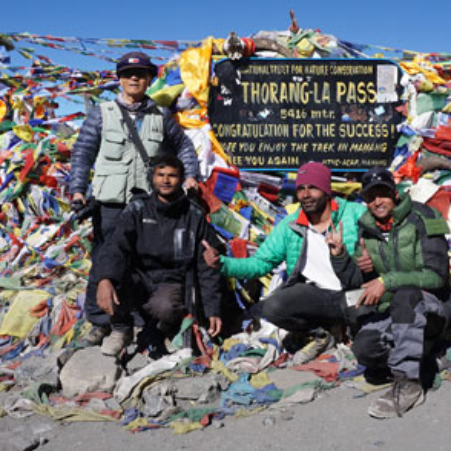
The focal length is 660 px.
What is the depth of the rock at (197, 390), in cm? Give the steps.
Edges: (174, 390), (228, 383)
Physical size ≈ 34.6 cm
Size in pixels = √((228 − 174)² + (390 − 383)²) = 54 px
Distance from the camera = focal length × physical size ÷ size in pixels = 660 × 34.6 ÷ 54 = 422.9 cm
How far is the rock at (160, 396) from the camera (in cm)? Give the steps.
Edges: (159, 380), (158, 417)
Physical size ≈ 23.3 cm
Size in pixels = √((159 − 158)² + (417 − 380)²) = 37 px
Distance from the camera = focal length × physical size ÷ size in pixels = 660 × 23.3 ÷ 37 = 415.6 cm
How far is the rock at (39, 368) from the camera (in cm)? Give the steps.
Edges: (15, 370), (59, 370)
Physical size ≈ 31.0 cm
Size in pixels = 59 − 15 = 44 px
Distance from the camera = focal length × physical size ÷ size in pixels = 660 × 31.0 ÷ 44 = 465.0 cm
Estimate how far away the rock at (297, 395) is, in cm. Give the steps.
Edges: (280, 402), (318, 391)
Physical size ≈ 23.9 cm
Size in pixels = √((318 − 280)² + (402 − 391)²) = 40 px
Distance from the camera = focal length × physical size ÷ size in pixels = 660 × 23.9 ÷ 40 = 394.3 cm
